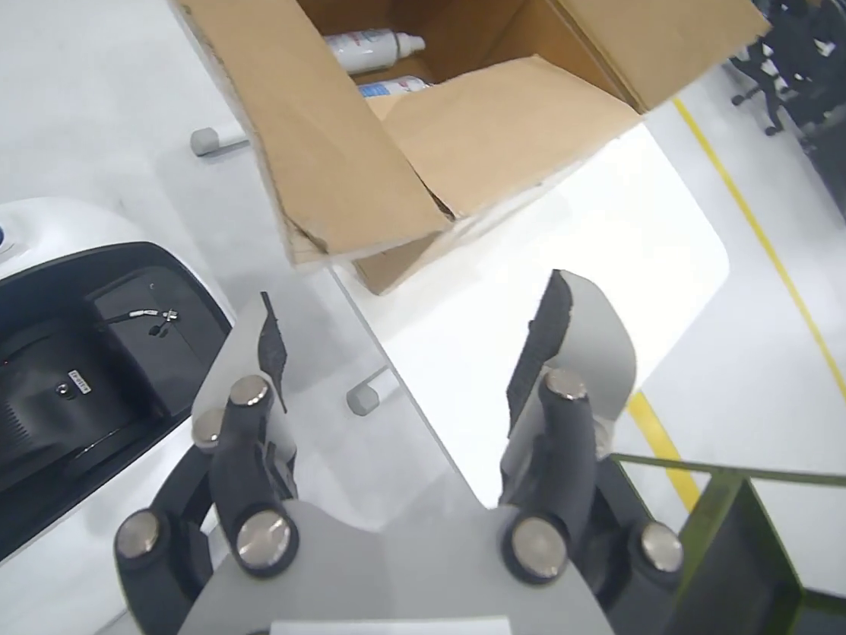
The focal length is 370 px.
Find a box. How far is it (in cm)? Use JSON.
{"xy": [556, 21], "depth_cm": 30.4}
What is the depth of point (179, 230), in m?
0.894
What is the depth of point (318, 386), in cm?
90.6
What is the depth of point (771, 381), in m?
1.498
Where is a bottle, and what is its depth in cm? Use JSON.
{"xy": [359, 52], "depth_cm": 37.8}
